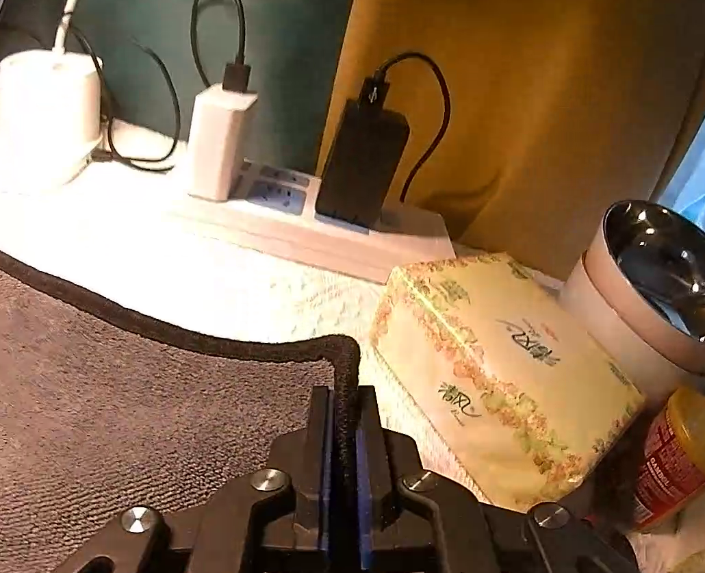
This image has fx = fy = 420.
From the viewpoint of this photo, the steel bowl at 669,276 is 8 in away.
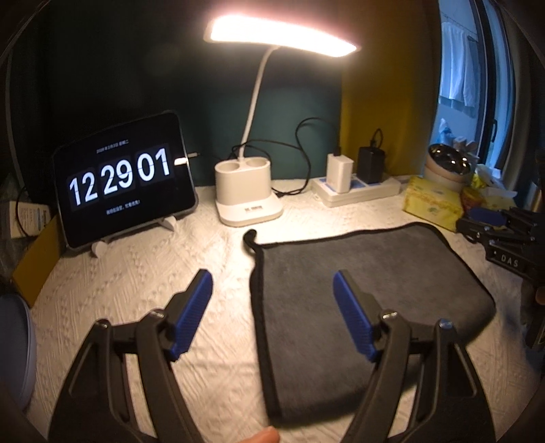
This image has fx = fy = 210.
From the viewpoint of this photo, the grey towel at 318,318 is 7 in away.
